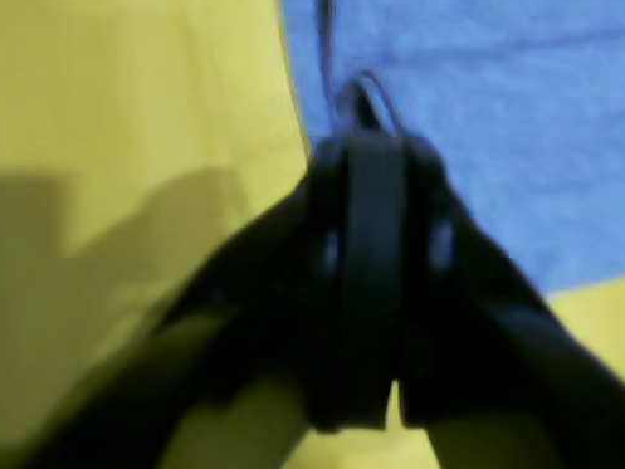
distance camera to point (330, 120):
21 cm
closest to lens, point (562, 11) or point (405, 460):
point (405, 460)
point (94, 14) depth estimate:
20 cm
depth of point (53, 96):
20 cm
